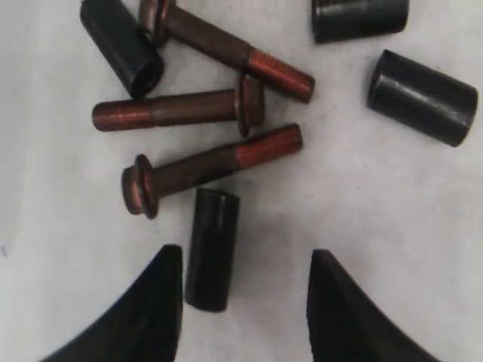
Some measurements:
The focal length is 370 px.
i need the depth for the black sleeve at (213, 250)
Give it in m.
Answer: 0.139
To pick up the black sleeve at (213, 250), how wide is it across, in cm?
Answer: 1.7
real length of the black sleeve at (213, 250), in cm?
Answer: 4.5
